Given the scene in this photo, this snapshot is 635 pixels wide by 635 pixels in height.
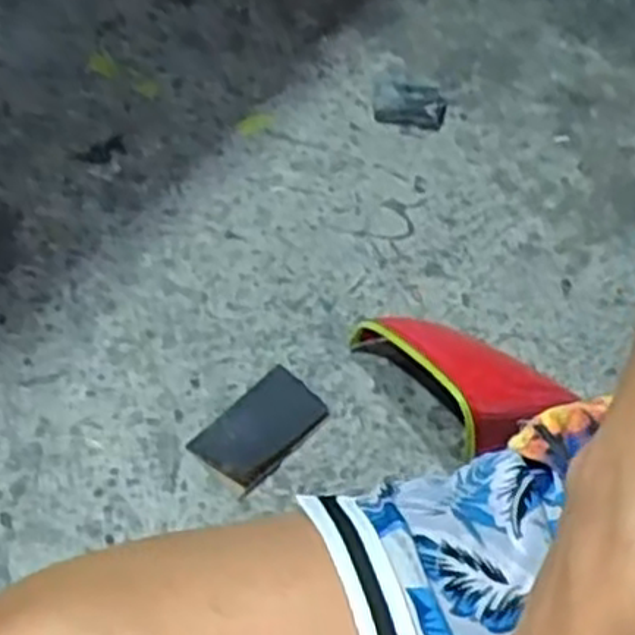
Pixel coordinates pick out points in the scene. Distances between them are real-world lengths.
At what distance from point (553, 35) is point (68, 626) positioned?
0.967 m

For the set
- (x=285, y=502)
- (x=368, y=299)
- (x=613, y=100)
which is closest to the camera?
(x=285, y=502)

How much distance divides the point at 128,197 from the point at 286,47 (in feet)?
0.865

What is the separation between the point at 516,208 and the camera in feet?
3.305

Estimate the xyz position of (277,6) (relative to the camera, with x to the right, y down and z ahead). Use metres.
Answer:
(-0.046, -0.365, 1.149)

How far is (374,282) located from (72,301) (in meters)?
0.295

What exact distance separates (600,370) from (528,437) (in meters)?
0.424

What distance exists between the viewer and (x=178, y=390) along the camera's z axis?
89.3 centimetres

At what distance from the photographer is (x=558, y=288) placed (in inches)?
37.69

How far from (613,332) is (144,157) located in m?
0.520

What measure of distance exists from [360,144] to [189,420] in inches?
14.27

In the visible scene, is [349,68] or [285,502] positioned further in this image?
[349,68]

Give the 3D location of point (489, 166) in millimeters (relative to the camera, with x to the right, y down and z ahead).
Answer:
(183, -161, 1031)

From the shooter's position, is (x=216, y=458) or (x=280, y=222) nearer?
(x=216, y=458)

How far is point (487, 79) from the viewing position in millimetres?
1104

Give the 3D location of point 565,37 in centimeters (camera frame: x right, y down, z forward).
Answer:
(29.0, -32.7, 113.3)

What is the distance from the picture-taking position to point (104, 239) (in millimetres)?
982

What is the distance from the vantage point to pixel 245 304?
3.105 ft

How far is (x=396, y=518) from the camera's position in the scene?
1.372 feet

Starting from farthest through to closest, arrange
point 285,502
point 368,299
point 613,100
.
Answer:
1. point 613,100
2. point 368,299
3. point 285,502

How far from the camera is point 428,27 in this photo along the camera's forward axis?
1124 millimetres

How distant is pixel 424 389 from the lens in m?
0.881
